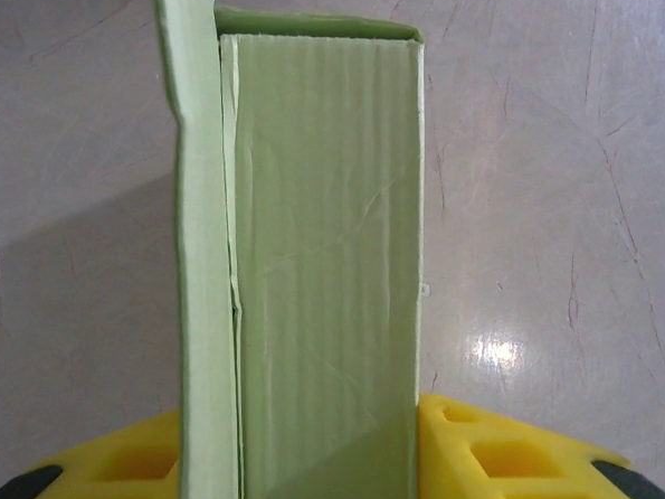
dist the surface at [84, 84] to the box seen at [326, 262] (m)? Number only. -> 0.146
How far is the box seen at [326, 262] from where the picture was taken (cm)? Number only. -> 7.9
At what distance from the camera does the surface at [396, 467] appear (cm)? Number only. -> 7.9
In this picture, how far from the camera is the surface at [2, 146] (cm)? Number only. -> 16.3
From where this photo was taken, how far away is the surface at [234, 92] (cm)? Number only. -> 7.6
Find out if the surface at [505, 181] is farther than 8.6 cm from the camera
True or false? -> True.
